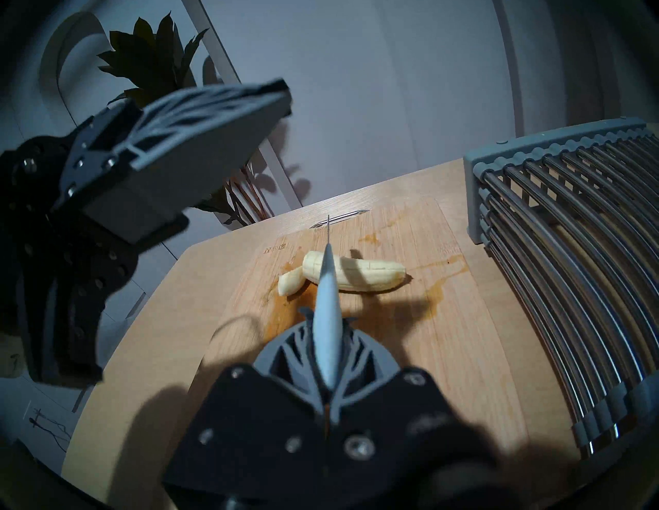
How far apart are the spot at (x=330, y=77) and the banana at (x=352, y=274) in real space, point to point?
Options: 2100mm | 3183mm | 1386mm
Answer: 1386mm
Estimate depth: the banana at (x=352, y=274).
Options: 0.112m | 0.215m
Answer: 0.215m
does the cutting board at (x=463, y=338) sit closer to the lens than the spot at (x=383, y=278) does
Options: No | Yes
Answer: Yes
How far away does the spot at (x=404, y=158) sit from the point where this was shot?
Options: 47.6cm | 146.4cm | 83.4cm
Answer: 146.4cm
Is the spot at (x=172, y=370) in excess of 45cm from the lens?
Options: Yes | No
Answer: No
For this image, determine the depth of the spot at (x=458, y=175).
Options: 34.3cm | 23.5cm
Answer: 34.3cm
